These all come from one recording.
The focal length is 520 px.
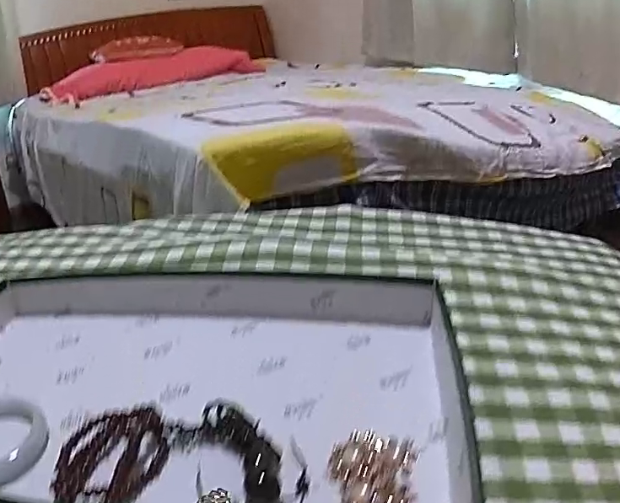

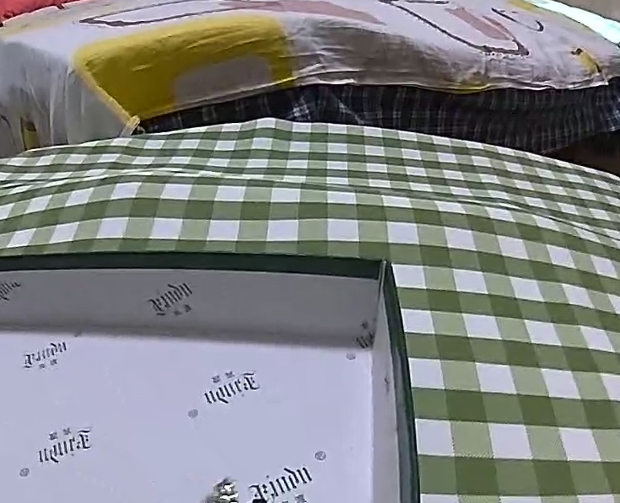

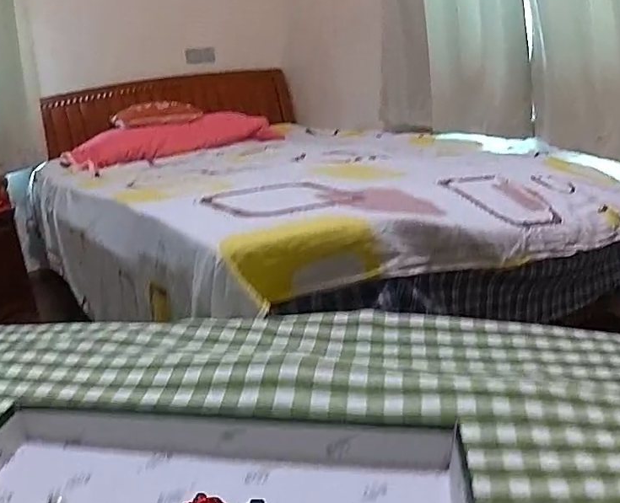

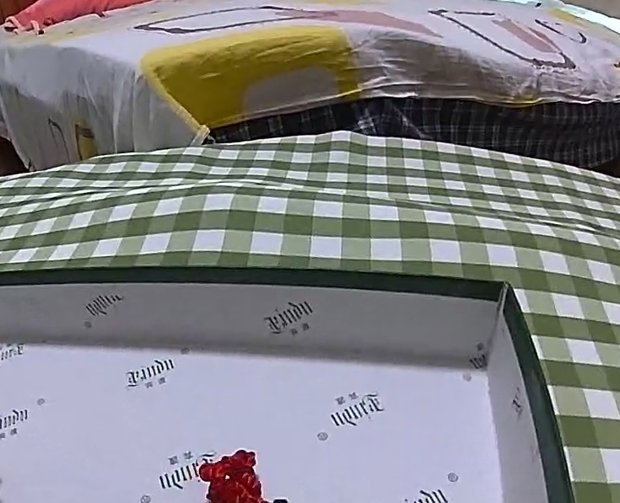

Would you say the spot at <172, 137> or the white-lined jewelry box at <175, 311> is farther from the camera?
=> The spot at <172, 137>
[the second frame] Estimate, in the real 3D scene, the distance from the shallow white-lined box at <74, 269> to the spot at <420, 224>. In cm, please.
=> 16.3cm
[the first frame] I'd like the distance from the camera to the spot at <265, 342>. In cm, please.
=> 32.5cm
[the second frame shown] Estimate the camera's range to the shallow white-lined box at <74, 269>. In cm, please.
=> 18.0cm
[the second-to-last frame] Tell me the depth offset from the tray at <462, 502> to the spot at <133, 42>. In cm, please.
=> 224.0cm
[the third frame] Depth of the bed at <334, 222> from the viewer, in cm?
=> 69.7cm
